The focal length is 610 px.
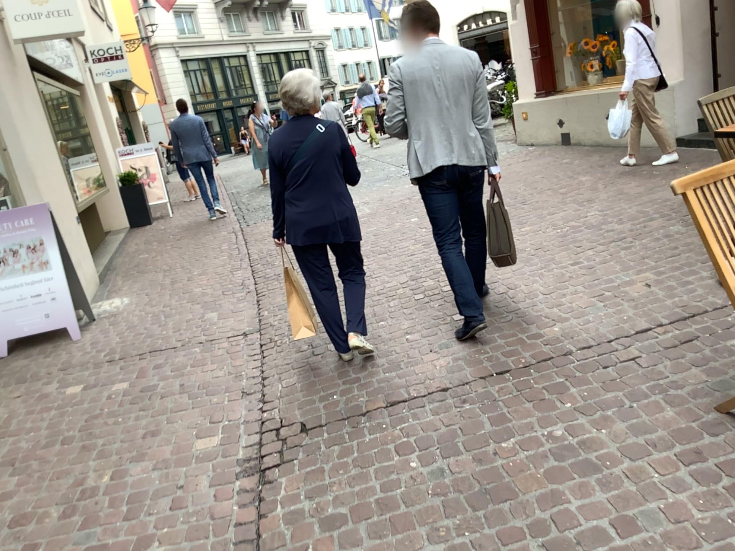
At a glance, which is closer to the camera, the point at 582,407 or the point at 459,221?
the point at 582,407

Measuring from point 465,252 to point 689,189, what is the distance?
1.38m

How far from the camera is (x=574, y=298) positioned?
3.51 m

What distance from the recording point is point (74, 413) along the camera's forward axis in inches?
139

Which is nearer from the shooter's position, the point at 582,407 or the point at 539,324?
the point at 582,407

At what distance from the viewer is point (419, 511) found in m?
2.18

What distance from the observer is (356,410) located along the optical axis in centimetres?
295

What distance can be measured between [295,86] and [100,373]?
2.39 metres

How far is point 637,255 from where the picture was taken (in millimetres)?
3898

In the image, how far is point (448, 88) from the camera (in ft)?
10.4

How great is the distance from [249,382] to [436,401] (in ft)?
4.08

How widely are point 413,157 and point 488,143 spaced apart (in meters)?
0.43

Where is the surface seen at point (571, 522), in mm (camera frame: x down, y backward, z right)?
(787, -1940, 672)

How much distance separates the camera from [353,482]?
7.98 ft

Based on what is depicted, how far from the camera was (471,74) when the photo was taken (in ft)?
10.5

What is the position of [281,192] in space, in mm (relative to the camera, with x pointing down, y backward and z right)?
(-443, -3219, -421)

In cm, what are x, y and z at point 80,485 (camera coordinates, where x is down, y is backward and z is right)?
(96, -279, -129)

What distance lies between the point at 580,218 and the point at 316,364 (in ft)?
8.67

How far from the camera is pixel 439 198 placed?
11.0 ft

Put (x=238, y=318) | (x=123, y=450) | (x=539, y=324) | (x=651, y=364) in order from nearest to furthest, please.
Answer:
(x=651, y=364)
(x=123, y=450)
(x=539, y=324)
(x=238, y=318)

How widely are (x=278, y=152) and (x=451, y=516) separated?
197 centimetres

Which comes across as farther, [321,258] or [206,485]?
[321,258]

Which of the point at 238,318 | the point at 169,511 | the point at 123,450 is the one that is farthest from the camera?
the point at 238,318
